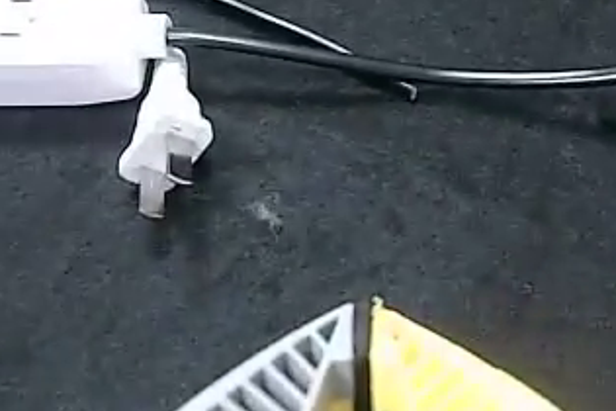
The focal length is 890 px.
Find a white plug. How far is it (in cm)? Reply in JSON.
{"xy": [173, 132], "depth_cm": 20.9}
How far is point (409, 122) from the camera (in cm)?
23.5
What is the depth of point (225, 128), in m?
0.231
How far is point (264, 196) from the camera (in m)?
0.220
